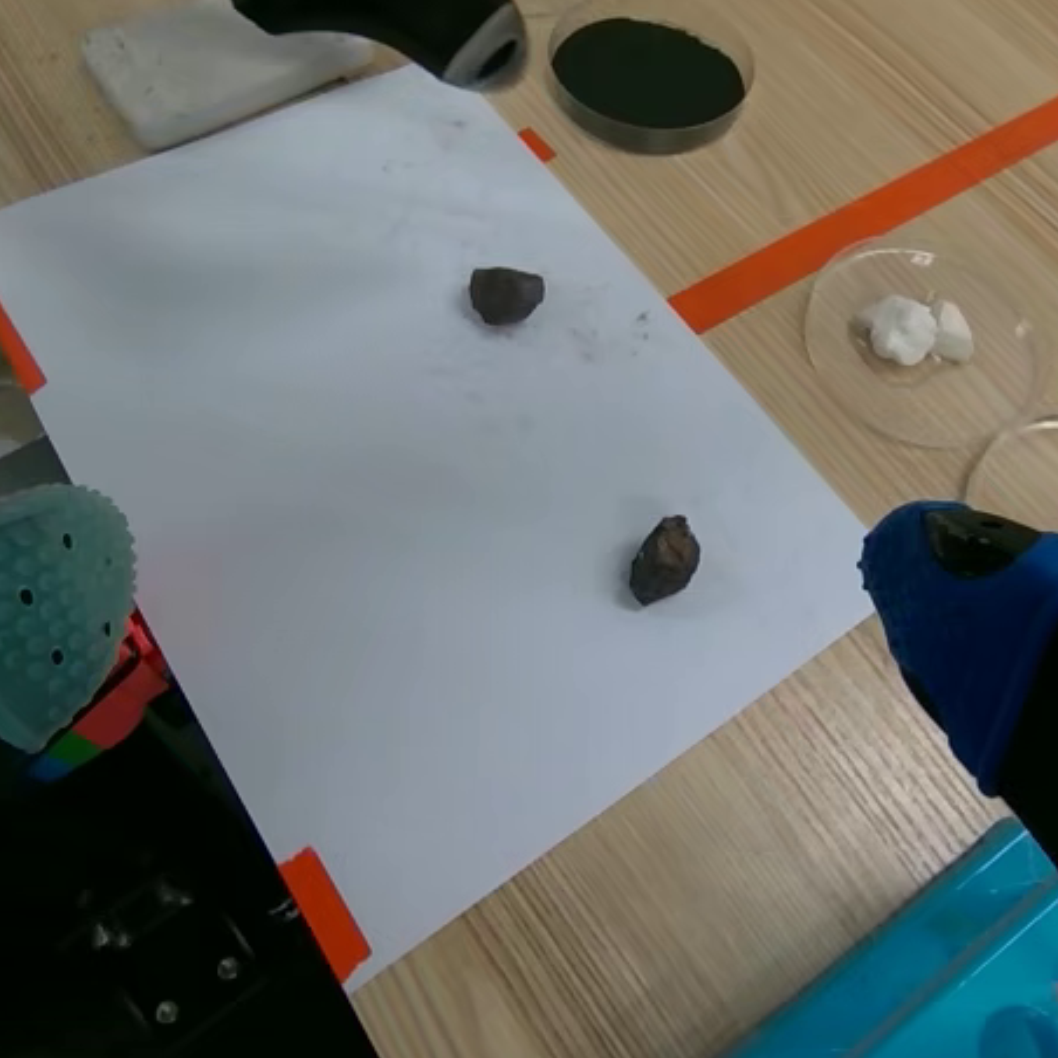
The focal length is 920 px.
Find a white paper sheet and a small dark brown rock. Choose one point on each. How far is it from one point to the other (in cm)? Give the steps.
White paper sheet: at (394, 502), depth ≈ 30.4 cm
Small dark brown rock: at (663, 562), depth ≈ 28.1 cm
Gap across the image ≈ 8.9 cm
Depth gap = 30.4 - 28.1 = 2.3 cm
Distance = √(gap across the image² + depth gap²) = √(8.9² + 2.3²) = 9.2 cm
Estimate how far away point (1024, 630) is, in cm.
8.9
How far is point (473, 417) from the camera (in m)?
0.32
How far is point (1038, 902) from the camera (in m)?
0.25
